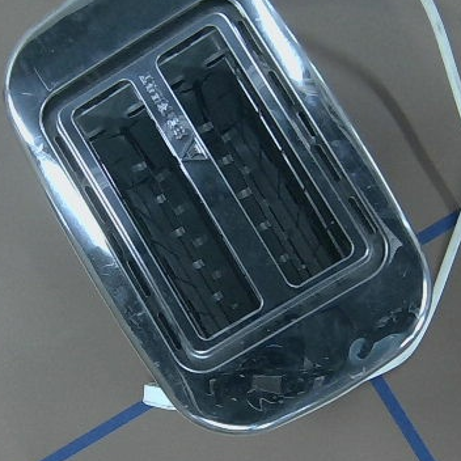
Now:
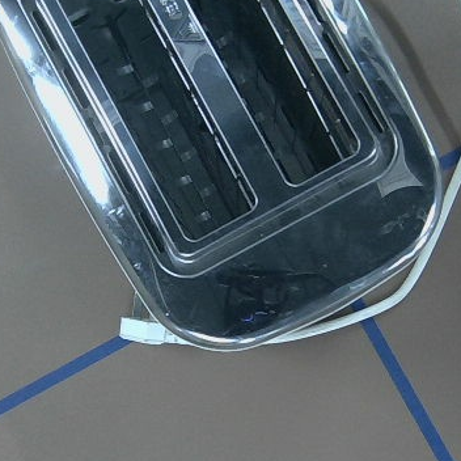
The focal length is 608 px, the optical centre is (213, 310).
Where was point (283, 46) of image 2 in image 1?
[281, 151]
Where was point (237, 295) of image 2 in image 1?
[248, 386]
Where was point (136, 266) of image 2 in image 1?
[157, 364]
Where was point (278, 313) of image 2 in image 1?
[287, 403]
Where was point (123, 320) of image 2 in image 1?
[146, 387]
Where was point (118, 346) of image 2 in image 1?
[142, 410]
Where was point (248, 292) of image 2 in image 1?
[258, 384]
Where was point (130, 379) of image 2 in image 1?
[154, 440]
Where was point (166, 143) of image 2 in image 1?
[179, 231]
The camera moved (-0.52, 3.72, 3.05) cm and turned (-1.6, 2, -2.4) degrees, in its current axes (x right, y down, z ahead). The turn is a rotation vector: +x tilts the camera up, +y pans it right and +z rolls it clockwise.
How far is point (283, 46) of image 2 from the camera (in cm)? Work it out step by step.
Match in image 1: (281, 151)
Lens distortion: small
Corrected for the turn = (281, 151) rotated by (1.6, -2, 2.4) degrees = (267, 136)
Parallax in y = 136 - 46 = 90 px
Pixels from centre = 136 - 310 = -174 px
Depth = (focal length · move down - pixels from centre · move ahead) / parallax = (608 · 3.72 - (-174) · 3.05) / 90 = (2261.76 - (-530.7)) / 90 = 2792.46 / 90 = 31.0 cm
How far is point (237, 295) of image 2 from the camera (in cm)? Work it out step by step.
Match in image 1: (248, 386)
Lens distortion: small
Corrected for the turn = (248, 386) rotated by (1.6, -2, 2.4) degrees = (224, 370)
Parallax in y = 370 - 295 = 75 px
Pixels from centre = 370 - 310 = 60 px
Depth = (focal length · move down - pixels from centre · move ahead) / parallax = (608 · 3.72 - 60 · 3.05) / 75 = (2261.76 - 183) / 75 = 2078.76 / 75 = 27.7 cm
